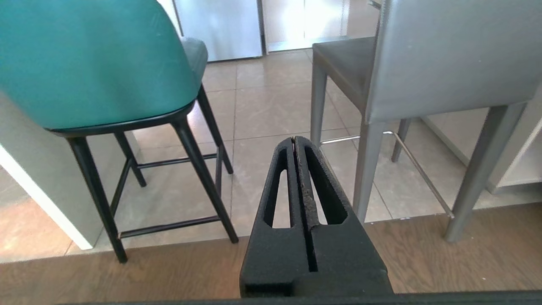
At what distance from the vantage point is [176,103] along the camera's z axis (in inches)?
24.93

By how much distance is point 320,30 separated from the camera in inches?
92.03

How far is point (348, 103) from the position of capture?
169.2 centimetres

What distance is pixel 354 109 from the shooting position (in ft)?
5.368

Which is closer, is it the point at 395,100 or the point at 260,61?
the point at 395,100

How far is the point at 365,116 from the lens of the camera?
583 millimetres

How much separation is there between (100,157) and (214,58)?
147.9cm

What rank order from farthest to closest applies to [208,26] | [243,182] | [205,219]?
[208,26] > [243,182] > [205,219]

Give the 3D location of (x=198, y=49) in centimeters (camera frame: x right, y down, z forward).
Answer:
(-22.5, -31.0, 79.4)

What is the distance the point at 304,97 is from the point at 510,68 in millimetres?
1285

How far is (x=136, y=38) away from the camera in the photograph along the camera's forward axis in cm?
49.4

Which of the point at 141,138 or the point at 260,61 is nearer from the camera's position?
the point at 141,138

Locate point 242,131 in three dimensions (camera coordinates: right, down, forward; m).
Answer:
(-0.179, -0.131, 1.531)

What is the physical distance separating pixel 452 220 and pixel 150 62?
98.0 cm

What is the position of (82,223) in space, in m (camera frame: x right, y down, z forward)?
(-0.694, 0.247, 0.969)

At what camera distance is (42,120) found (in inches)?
23.20

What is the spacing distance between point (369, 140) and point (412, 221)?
0.573 m

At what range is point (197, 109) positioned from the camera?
1733mm

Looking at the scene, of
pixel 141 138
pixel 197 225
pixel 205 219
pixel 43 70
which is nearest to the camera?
pixel 43 70

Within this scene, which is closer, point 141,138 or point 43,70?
point 43,70

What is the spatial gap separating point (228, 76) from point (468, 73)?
5.894 feet

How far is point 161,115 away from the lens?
2.094 ft

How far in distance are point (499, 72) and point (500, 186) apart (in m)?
0.608
